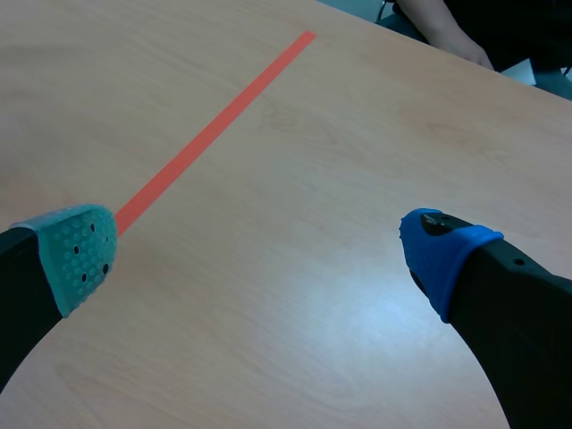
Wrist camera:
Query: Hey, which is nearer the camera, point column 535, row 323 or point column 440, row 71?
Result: point column 535, row 323
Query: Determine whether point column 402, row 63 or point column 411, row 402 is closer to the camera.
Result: point column 411, row 402
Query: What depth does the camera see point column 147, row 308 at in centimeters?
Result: 29cm
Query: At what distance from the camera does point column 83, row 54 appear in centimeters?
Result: 46cm
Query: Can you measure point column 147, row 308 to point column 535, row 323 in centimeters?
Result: 29cm
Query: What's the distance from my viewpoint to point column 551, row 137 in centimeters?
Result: 47cm
